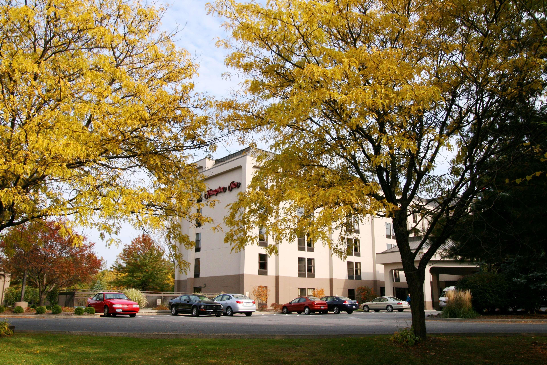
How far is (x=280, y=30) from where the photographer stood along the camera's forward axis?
938cm

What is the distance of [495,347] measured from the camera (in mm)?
10016

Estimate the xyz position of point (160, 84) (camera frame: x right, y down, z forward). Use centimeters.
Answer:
(-282, -244, 992)

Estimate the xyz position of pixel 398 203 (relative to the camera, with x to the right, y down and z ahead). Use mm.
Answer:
(3433, 574, 10938)

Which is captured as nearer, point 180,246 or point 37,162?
point 37,162

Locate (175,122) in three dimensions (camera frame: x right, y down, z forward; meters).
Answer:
(-2.37, -1.45, 9.59)

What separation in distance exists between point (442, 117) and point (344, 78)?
2.82 meters

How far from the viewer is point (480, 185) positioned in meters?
9.25

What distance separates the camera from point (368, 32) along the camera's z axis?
394 inches

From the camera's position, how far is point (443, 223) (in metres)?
10.1

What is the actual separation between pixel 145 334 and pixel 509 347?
9.85 meters

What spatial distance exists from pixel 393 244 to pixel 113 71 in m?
46.5

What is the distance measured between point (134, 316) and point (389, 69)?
21003mm

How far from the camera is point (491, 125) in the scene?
8.83m

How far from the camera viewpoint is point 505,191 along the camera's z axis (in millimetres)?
9289

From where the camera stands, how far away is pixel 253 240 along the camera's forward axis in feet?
31.3

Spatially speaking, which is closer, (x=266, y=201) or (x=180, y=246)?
(x=266, y=201)

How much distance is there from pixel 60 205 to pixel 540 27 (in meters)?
8.47

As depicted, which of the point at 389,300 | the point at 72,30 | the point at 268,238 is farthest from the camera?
the point at 389,300

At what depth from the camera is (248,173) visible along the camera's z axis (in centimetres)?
3656

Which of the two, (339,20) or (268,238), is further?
(268,238)

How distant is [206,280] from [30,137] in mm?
34442

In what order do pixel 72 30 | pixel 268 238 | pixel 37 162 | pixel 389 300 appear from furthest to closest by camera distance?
1. pixel 389 300
2. pixel 268 238
3. pixel 72 30
4. pixel 37 162
